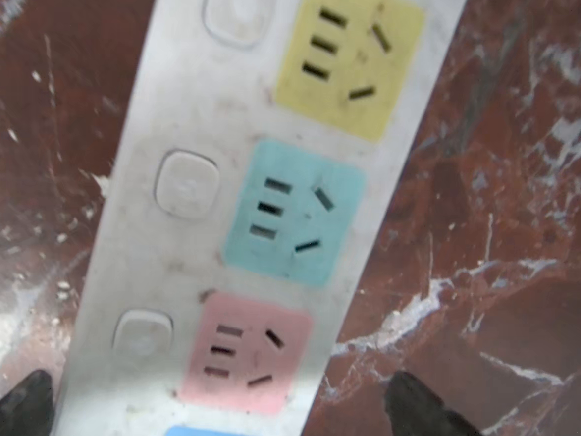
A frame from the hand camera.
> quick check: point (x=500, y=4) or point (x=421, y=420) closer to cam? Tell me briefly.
Point (x=421, y=420), it seems.
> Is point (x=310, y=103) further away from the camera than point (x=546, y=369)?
nope
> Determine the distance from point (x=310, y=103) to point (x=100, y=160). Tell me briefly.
The distance is about 0.068m.
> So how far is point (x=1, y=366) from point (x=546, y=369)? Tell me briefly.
The distance is about 0.246m.
